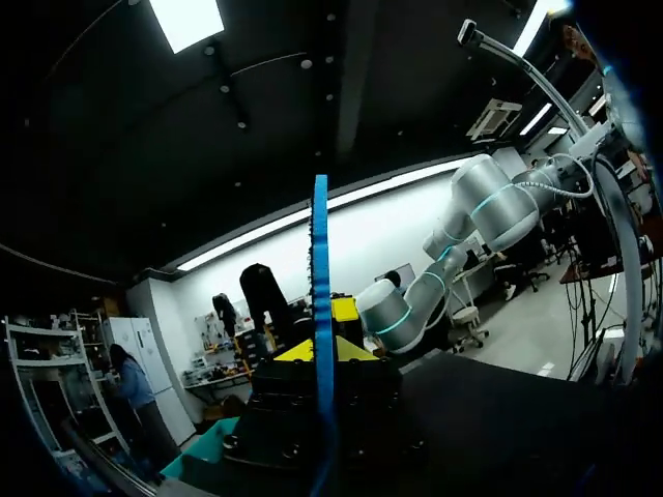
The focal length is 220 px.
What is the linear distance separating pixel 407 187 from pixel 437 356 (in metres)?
3.291

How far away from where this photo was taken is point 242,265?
10.773 ft

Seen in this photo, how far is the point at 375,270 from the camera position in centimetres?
320.3

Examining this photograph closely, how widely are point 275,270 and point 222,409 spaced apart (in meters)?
2.306

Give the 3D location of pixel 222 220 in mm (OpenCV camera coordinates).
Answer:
(-1649, -520, 3054)

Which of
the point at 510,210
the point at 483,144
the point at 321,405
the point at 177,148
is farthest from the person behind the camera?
the point at 483,144

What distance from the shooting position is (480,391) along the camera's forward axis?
41.0 centimetres

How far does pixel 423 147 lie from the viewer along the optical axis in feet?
10.985

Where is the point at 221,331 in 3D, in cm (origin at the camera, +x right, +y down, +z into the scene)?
(-173.0, 124.6, 303.5)

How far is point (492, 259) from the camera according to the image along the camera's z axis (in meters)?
2.875

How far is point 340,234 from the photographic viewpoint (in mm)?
3348

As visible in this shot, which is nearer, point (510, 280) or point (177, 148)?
point (177, 148)

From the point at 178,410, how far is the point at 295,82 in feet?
14.296

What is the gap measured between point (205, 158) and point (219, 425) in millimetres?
2789

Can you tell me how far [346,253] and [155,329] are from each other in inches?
127.64

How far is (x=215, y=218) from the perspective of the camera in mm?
3056

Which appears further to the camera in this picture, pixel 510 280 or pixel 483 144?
pixel 483 144

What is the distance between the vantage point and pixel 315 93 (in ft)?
6.506

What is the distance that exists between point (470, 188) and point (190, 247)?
3618 millimetres

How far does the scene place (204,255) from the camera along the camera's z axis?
2.923 metres

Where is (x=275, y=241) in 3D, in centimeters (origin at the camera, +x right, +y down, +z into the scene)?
(-85.4, -18.9, 335.6)

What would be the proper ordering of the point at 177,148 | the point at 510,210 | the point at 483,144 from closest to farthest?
the point at 510,210 < the point at 177,148 < the point at 483,144

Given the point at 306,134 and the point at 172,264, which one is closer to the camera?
the point at 306,134
